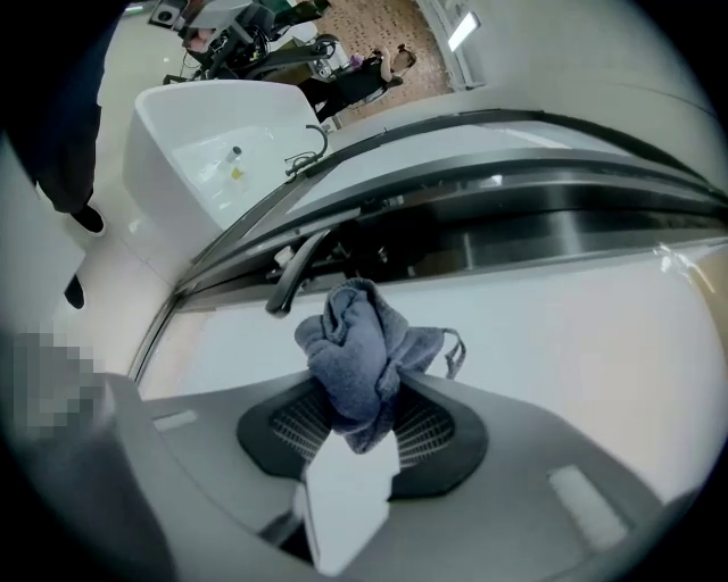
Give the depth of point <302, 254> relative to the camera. Looks like 6.0 in.
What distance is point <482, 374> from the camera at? About 3.5 in from the camera.
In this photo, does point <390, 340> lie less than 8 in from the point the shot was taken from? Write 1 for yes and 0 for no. 1
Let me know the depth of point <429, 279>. Close to 6.0 in.
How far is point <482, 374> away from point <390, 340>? About 2.6 in, straight-line.
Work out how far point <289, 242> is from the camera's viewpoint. 9.6 in or so.
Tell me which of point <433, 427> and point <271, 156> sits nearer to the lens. Looks like point <433, 427>.
